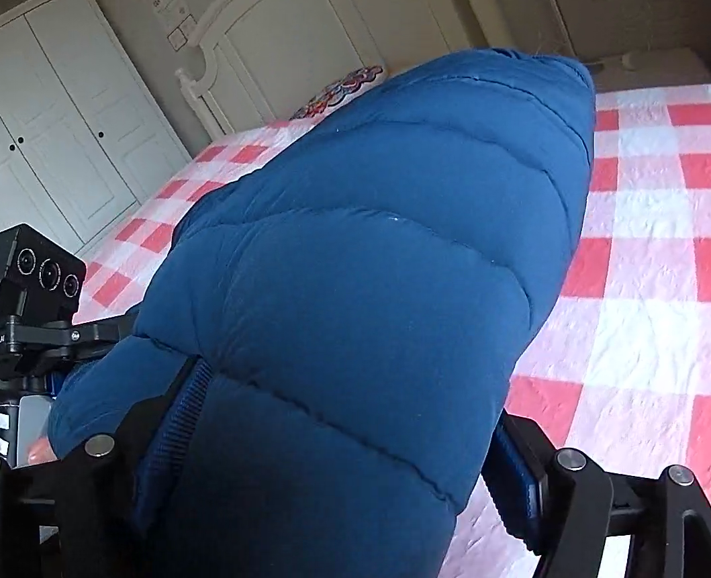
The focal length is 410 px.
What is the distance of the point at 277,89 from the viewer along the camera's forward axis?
1.543 meters

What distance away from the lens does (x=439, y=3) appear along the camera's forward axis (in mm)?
976

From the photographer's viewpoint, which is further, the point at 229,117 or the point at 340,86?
the point at 229,117

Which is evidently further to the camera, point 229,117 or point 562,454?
point 229,117

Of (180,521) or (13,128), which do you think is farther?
(13,128)

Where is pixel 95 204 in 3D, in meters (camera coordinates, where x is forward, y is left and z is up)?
(1.931, 1.433, 0.453)

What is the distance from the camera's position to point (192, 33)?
1510 mm

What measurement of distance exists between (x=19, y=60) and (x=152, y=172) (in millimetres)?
1100

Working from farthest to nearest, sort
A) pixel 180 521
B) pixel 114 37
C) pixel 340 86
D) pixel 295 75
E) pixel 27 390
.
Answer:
pixel 114 37, pixel 295 75, pixel 340 86, pixel 27 390, pixel 180 521

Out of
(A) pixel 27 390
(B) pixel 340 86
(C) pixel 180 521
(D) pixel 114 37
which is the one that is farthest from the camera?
(D) pixel 114 37

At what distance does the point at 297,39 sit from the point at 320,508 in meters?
1.572

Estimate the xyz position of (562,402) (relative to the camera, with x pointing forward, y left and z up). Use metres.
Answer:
(0.177, -0.100, -0.055)

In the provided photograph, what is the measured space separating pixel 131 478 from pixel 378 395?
5.3 cm

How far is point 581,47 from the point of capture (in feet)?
2.892

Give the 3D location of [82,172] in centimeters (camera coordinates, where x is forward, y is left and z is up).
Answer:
(184.9, 148.6, 62.5)

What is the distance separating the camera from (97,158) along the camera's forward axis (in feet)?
6.224

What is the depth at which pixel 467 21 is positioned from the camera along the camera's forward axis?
3.215ft

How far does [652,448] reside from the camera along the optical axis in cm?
13.5

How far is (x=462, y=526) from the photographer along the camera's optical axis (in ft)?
0.508

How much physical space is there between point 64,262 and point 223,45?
165.4 cm

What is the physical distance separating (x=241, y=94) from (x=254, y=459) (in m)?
1.892

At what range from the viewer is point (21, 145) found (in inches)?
61.23

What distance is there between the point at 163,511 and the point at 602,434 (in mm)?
172
